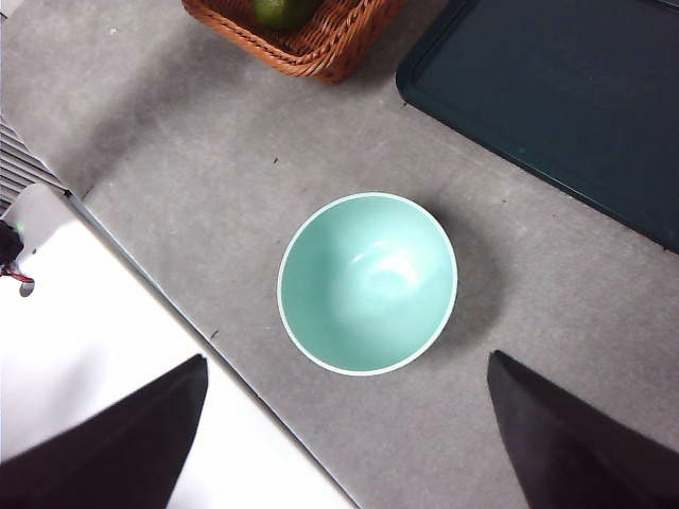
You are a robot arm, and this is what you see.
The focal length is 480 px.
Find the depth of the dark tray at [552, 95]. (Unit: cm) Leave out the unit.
35.3
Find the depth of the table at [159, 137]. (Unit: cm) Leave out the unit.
47.5
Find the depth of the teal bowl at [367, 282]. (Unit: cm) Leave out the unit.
35.7
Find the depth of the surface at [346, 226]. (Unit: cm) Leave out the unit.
34.4
